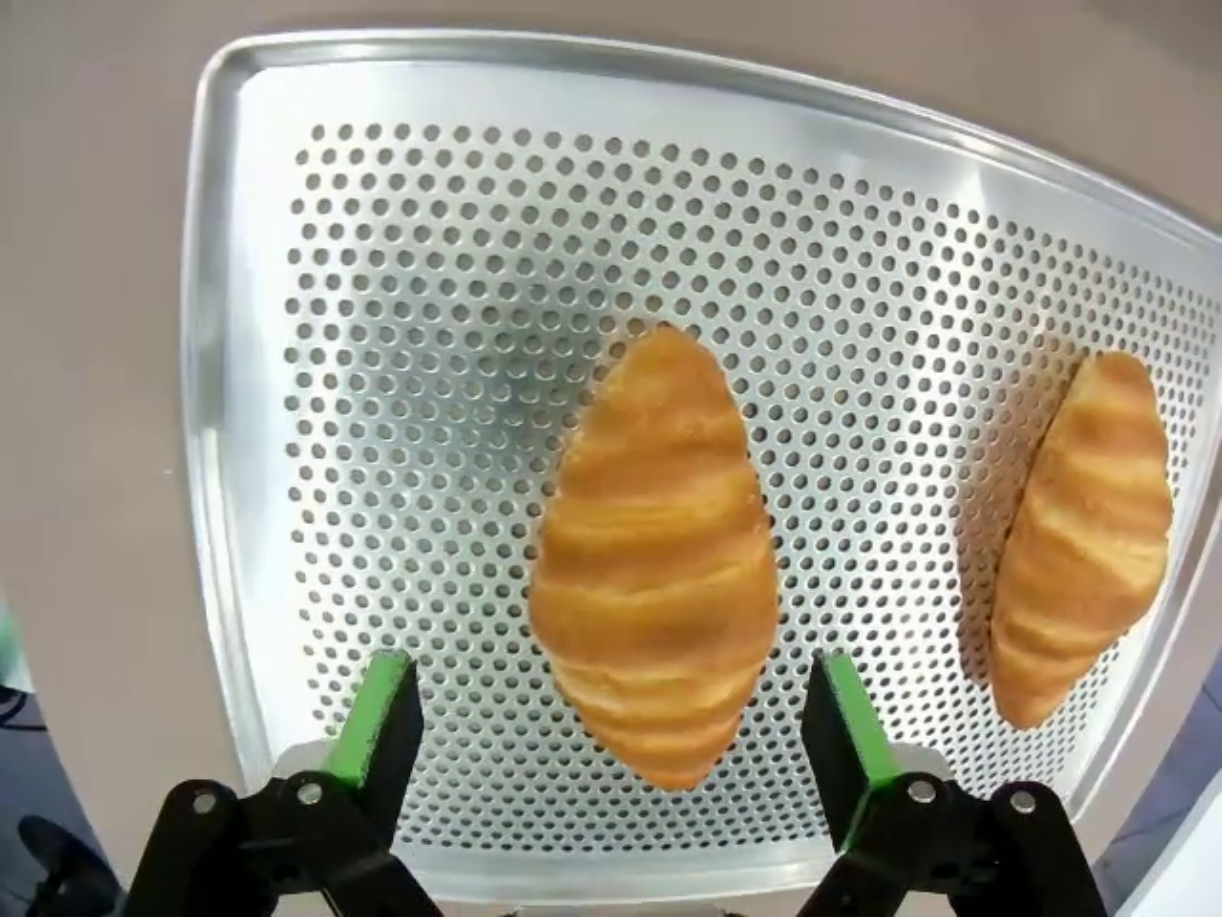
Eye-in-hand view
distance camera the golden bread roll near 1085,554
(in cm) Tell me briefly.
18.5 cm, roughly.
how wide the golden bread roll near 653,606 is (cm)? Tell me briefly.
Probably around 6.5 cm.
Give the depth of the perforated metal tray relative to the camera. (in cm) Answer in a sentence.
The depth is 17.8 cm.
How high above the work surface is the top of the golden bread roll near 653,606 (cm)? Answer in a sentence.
Its top is 4.9 cm up.
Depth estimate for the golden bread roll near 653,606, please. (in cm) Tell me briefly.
16.7 cm or so.
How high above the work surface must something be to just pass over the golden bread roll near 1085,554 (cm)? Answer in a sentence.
Its top is 5.1 cm up.
